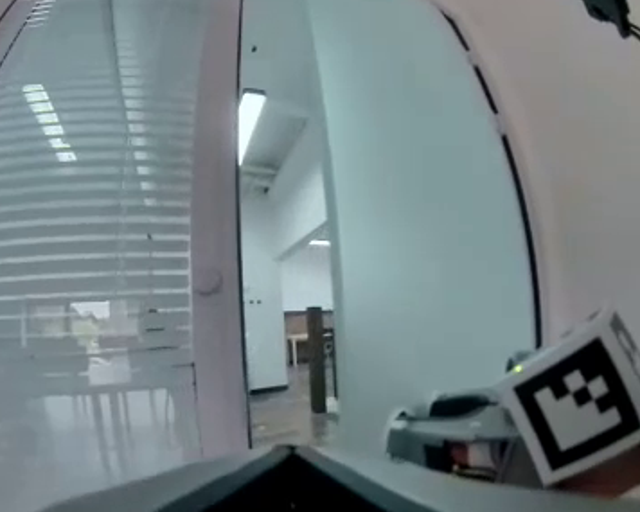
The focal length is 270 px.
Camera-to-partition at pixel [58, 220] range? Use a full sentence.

In this image, the depth of the partition at pixel [58, 220] is roughly 22.0 cm.

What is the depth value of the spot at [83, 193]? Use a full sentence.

From the viewpoint of this photo, the spot at [83, 193] is 24.1 cm away.

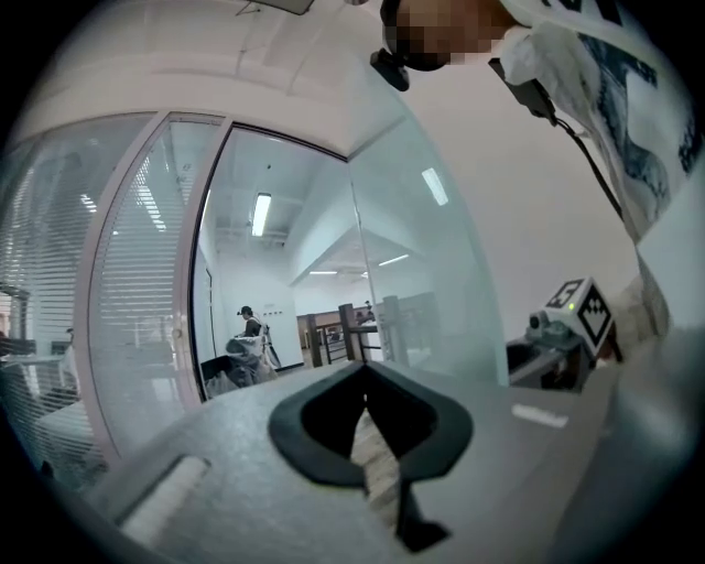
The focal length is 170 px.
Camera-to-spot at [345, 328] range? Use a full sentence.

In this image, the depth of the spot at [345, 328] is roughly 203.1 cm.

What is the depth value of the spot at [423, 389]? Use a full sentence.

From the viewpoint of this photo, the spot at [423, 389] is 6.5 cm away.

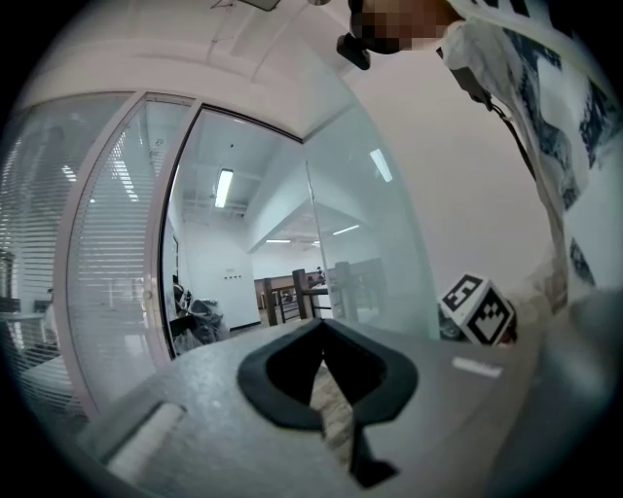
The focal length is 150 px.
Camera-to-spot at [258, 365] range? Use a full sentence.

In this image, the depth of the spot at [258, 365] is roughly 5.0 cm.

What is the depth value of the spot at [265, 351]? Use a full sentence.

From the viewpoint of this photo, the spot at [265, 351] is 5.9 cm away.

